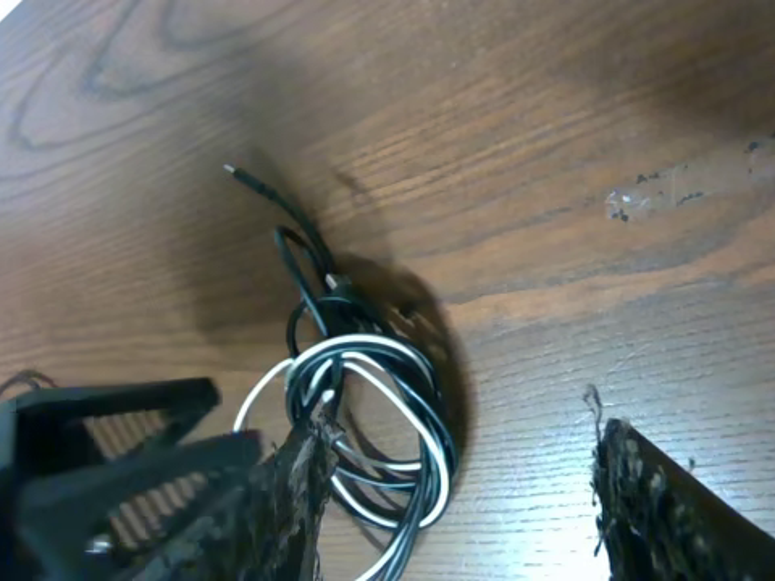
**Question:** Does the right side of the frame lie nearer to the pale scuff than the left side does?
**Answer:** Yes.

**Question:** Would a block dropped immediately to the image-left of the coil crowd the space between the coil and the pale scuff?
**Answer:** No.

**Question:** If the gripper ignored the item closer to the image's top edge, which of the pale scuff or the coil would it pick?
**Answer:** The coil.

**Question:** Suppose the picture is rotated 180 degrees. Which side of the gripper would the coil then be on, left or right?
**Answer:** Right.

